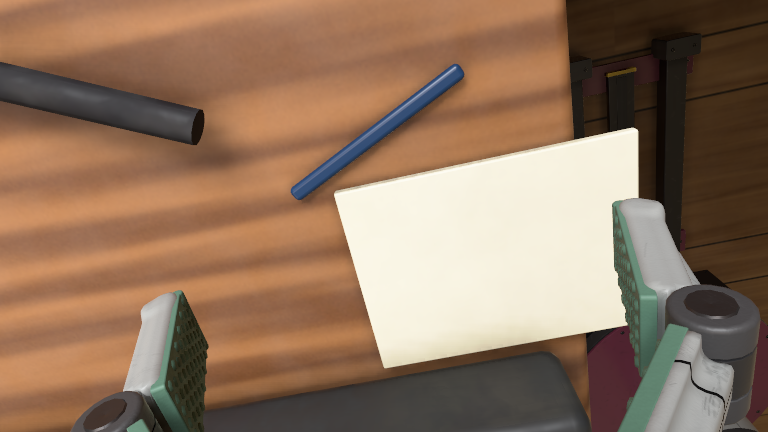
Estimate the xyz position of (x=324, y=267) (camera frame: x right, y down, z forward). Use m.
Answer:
(-0.048, 0.042, 0.383)

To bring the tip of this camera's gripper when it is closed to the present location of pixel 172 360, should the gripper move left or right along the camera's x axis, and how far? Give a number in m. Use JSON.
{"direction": "left", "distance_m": 0.060}

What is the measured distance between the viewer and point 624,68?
1019mm

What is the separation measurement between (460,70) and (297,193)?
143mm

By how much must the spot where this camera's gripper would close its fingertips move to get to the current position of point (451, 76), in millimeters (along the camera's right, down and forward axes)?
(41, -113, 157)

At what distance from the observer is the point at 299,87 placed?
32.5 cm

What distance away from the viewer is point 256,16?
30.6 cm

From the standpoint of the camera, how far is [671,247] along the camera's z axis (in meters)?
0.118

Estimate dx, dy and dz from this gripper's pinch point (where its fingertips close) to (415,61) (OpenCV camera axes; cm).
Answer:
(1.7, -12.4, 16.1)

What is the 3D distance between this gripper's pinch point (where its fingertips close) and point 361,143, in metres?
0.191

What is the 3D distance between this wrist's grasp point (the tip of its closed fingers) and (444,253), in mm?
217

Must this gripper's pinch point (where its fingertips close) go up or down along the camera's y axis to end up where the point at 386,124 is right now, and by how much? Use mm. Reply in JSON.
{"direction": "up", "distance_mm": 83}

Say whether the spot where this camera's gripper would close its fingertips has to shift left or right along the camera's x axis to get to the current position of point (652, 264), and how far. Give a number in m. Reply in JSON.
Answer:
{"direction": "right", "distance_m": 0.059}

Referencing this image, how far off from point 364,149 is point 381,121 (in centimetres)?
2.3

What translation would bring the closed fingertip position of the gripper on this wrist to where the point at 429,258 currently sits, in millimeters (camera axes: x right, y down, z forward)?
(31, 13, 214)

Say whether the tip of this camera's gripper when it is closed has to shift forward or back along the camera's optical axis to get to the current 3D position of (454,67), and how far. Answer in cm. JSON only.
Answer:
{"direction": "forward", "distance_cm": 15.6}

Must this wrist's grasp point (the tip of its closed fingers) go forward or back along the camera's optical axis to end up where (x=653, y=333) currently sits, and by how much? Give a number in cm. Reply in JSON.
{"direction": "back", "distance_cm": 5.0}

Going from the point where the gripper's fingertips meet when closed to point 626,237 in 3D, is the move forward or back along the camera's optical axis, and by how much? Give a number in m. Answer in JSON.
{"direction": "back", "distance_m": 0.031}

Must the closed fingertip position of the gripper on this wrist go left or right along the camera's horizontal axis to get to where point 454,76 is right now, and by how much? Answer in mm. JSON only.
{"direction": "right", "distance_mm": 43}
